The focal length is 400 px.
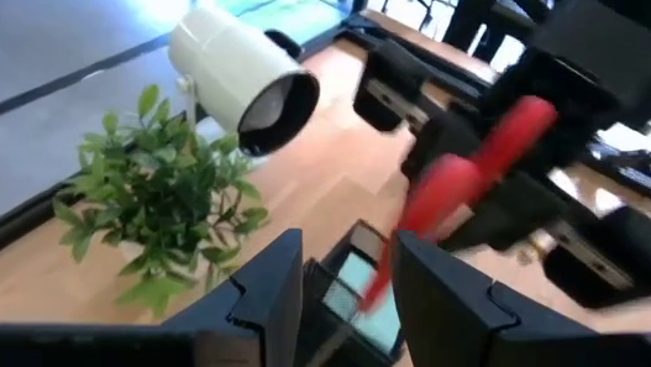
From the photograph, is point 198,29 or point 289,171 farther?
point 289,171

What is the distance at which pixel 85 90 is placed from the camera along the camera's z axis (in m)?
1.724

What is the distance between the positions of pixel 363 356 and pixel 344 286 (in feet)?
0.288

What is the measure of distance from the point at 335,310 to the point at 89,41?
7.239 feet

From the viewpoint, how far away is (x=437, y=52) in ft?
2.706

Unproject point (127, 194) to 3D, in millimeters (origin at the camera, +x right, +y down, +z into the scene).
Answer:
(-155, 9, 304)

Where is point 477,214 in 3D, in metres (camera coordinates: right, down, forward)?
(0.076, 0.016, 0.207)

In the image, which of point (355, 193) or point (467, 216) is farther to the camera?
point (355, 193)

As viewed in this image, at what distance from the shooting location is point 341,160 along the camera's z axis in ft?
1.846

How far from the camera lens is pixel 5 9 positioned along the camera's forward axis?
1.976 m

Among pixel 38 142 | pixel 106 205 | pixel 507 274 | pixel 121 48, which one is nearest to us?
pixel 106 205

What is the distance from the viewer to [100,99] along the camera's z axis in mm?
1714

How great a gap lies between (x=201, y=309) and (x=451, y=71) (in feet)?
2.644

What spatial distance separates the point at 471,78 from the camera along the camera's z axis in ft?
2.554

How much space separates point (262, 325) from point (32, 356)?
0.032 m

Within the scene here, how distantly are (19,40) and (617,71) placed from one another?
241.1 cm

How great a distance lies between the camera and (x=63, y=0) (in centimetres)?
216.9

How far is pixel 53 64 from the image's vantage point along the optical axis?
179.0cm

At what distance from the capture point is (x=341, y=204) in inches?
19.98

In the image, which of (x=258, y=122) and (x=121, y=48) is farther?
(x=121, y=48)

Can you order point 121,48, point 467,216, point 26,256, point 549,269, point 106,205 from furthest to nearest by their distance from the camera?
point 121,48, point 26,256, point 106,205, point 549,269, point 467,216

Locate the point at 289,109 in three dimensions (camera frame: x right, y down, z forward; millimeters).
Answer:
(-42, -85, 456)
